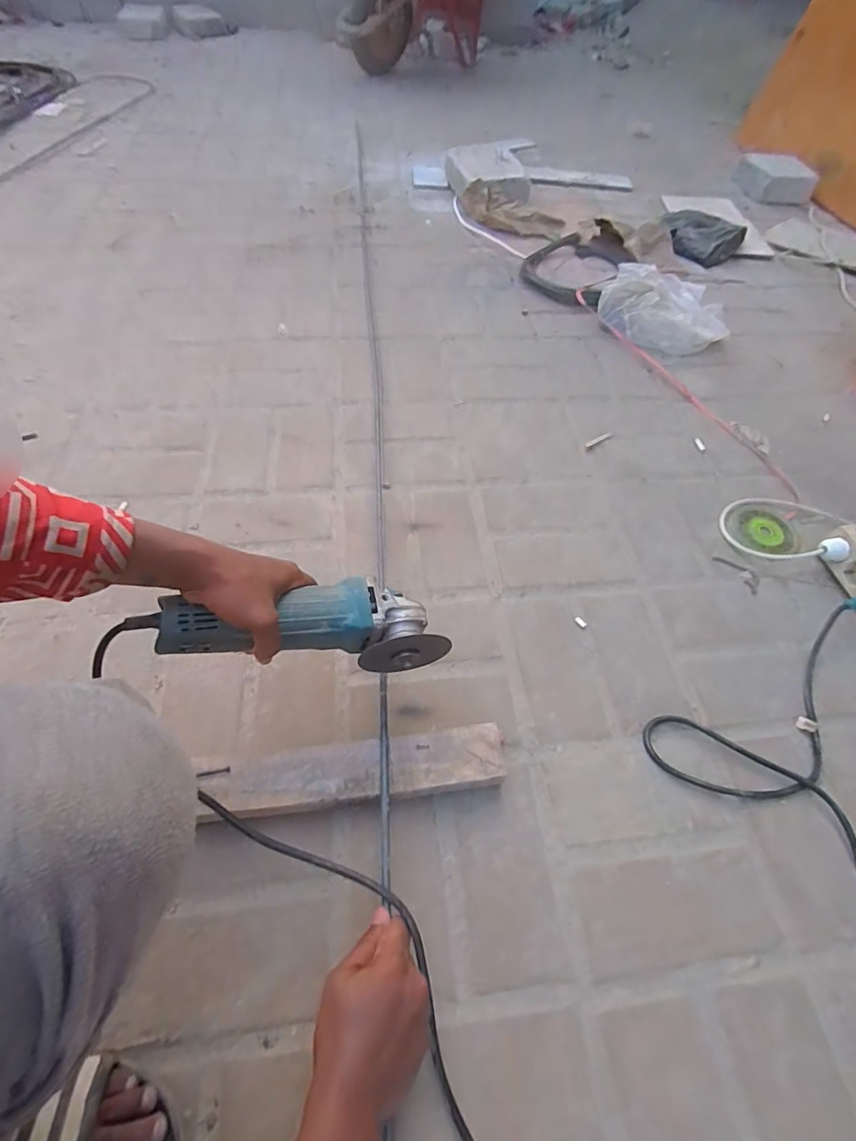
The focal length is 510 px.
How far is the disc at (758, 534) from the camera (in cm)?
78.7
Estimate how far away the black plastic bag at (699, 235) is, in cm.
132.7
